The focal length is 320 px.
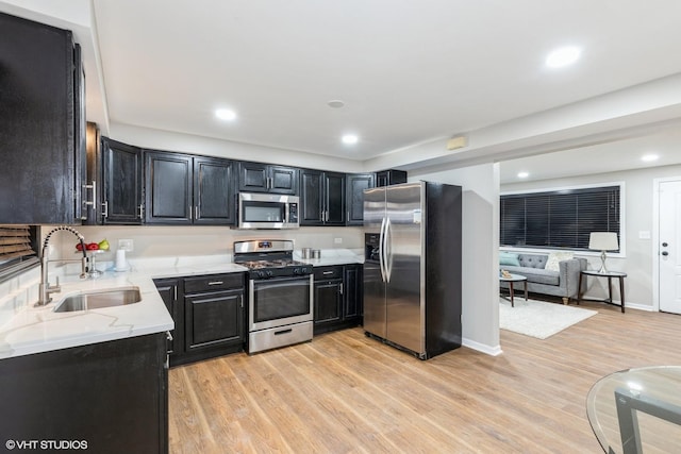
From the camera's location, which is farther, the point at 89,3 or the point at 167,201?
the point at 167,201

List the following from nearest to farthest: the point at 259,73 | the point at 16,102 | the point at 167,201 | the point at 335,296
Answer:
the point at 16,102 → the point at 259,73 → the point at 167,201 → the point at 335,296

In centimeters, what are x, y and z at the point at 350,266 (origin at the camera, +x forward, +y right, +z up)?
(426, 13, -52)

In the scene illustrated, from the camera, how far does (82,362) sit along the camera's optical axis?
4.60ft

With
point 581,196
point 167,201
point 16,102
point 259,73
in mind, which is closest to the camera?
point 16,102

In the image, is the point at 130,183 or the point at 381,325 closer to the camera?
the point at 130,183

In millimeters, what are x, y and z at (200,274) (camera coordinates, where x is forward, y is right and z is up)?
(3188, -1381, -473)

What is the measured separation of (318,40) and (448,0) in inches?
26.6

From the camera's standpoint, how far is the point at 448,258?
11.7 feet

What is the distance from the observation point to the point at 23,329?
1.44 meters

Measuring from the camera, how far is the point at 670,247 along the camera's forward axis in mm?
5051

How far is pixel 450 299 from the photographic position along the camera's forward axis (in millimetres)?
3588

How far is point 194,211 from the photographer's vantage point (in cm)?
347

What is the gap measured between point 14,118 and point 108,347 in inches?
39.2

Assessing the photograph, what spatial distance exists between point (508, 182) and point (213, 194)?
6.15m

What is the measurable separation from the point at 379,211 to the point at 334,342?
1.64m

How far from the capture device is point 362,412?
2.39m

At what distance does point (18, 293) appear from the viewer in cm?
175

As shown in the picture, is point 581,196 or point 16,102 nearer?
point 16,102

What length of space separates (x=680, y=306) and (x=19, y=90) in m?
7.63

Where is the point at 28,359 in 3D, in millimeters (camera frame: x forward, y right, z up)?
(1303, -1260, -536)

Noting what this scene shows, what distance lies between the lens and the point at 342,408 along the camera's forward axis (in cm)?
243

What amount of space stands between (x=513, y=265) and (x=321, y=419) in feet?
18.7
